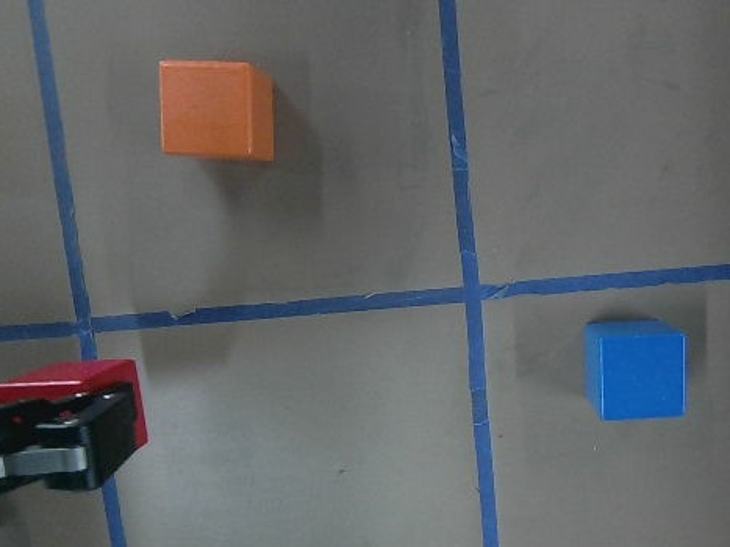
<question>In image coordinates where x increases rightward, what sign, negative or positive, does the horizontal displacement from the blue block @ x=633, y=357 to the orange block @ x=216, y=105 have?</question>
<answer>Negative</answer>
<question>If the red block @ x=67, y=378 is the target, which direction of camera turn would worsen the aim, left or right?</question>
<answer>Right</answer>
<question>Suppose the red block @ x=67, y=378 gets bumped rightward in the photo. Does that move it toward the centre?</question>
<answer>Yes</answer>
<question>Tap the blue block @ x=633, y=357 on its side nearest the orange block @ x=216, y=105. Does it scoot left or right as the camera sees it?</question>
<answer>Right</answer>
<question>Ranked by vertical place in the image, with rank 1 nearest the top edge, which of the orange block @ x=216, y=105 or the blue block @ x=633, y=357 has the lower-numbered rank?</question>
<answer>The orange block</answer>
